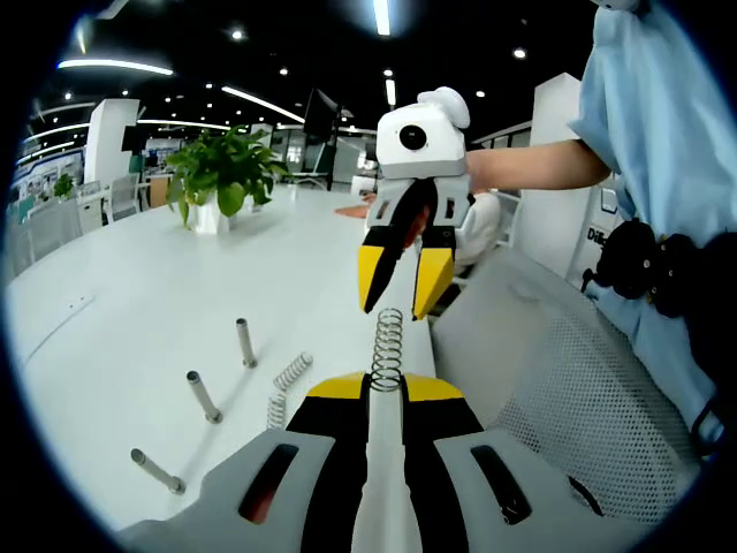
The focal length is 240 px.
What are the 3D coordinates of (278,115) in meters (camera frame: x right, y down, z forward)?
(-2.569, -3.894, 4.924)

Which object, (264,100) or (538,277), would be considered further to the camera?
(264,100)

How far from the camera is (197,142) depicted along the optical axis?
469mm

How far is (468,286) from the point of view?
0.33 meters

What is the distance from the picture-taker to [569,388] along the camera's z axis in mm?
142

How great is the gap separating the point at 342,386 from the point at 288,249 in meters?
0.51

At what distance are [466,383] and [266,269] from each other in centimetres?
38.9

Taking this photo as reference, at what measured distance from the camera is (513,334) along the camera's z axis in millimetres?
226

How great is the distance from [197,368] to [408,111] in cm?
31.9

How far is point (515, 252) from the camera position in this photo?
0.27 metres

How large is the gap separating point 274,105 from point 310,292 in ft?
19.49

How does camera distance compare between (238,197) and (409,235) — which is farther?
(238,197)

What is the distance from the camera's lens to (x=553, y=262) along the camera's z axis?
5.449ft

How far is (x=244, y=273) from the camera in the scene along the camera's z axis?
0.40 metres

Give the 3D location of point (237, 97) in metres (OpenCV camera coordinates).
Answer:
(-3.204, -3.890, 3.800)

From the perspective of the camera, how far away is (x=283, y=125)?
520.7cm

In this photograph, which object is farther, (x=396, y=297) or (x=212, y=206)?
(x=212, y=206)

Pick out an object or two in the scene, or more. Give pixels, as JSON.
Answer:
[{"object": "mesh chair seat", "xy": [554, 392]}, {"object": "spring", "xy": [386, 340]}]
